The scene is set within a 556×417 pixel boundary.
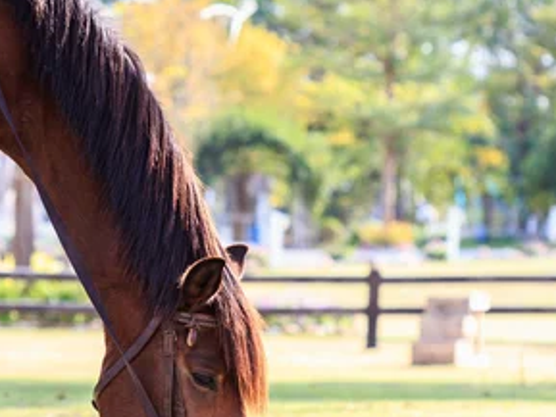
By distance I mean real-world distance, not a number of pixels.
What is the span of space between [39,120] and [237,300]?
39.4 inches

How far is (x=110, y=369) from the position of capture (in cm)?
513

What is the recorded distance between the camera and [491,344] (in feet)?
75.5

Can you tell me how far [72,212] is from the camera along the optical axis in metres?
5.21

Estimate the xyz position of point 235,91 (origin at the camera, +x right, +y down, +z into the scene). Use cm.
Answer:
(-158, -435, 5267)

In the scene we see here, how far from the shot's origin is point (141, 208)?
201 inches

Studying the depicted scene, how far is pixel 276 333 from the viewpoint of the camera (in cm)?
2514

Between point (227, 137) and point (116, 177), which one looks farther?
point (227, 137)

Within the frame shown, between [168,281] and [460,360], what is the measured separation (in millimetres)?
13834

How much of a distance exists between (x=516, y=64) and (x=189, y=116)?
2273 centimetres

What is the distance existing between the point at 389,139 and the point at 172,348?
48.4 meters

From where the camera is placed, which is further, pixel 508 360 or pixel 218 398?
pixel 508 360

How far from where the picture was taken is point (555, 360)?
777 inches

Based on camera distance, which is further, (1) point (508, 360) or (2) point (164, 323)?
(1) point (508, 360)

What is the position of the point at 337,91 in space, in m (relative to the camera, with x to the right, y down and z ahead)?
(2.15, -4.24, 51.70)

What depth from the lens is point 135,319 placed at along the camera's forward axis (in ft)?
16.9

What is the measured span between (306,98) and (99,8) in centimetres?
4761

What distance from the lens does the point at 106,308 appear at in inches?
204

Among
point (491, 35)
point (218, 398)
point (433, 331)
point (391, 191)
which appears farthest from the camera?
point (491, 35)

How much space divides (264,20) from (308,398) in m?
53.6

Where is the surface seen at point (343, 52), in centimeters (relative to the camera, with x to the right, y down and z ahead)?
(244, -585, 5374)

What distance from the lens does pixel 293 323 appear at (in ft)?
84.7

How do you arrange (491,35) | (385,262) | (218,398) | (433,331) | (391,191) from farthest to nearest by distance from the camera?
(491,35) → (391,191) → (385,262) → (433,331) → (218,398)
